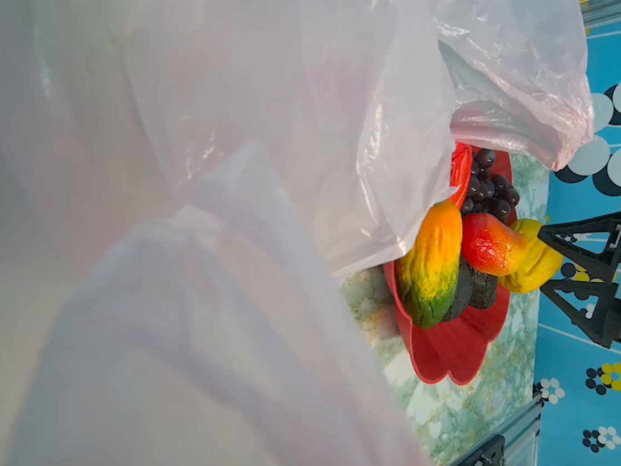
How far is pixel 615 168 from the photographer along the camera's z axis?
2.112ft

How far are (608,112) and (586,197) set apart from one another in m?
0.164

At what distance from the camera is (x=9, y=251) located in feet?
0.559

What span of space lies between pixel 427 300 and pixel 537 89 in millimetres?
157

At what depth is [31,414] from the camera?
0.179 m

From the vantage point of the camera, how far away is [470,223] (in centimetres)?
32.7

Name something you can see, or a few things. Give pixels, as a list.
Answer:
- film (169, 213)

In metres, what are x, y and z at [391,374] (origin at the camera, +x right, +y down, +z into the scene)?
(0.082, 0.131, 0.357)

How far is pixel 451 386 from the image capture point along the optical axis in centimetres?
44.5

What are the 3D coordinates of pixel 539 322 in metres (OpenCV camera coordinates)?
(0.490, 0.179, 0.721)

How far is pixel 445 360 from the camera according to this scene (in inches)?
13.77

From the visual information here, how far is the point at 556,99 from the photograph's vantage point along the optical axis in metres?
0.222

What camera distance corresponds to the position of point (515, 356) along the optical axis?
598mm

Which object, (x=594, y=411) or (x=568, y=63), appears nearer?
(x=568, y=63)

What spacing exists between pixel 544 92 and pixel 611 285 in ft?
0.713

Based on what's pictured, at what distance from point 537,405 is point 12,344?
0.833 meters

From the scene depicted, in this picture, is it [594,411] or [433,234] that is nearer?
[433,234]
